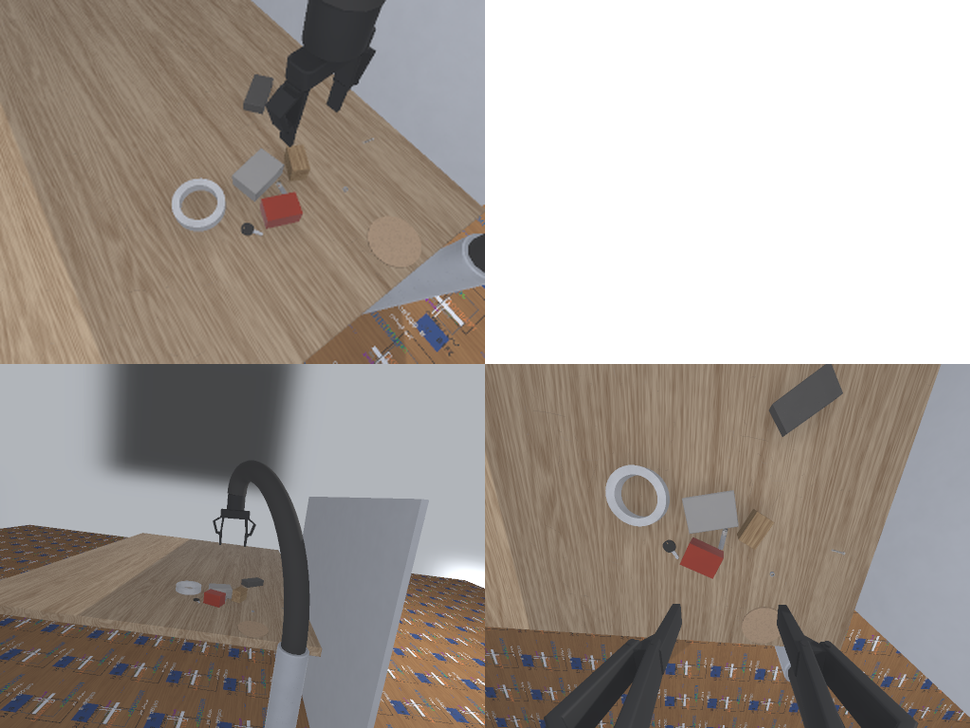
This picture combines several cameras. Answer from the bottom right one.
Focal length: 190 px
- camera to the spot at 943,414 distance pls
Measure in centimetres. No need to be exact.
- 46 centimetres
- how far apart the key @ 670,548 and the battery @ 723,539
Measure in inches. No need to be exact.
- 4 inches
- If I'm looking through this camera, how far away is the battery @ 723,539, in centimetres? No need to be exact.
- 38 centimetres
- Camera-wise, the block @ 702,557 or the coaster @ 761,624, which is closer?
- the block
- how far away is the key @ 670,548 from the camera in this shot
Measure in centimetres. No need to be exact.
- 39 centimetres
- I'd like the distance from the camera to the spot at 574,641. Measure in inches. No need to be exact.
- 53 inches
